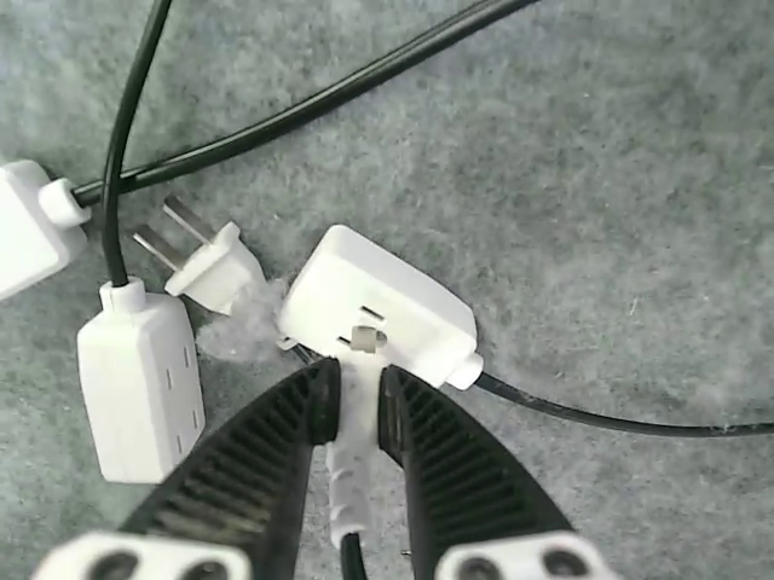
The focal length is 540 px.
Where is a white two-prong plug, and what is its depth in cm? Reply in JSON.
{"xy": [221, 268], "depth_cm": 14.6}
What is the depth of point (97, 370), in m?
0.139
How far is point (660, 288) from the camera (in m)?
0.157
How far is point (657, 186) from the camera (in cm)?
14.4
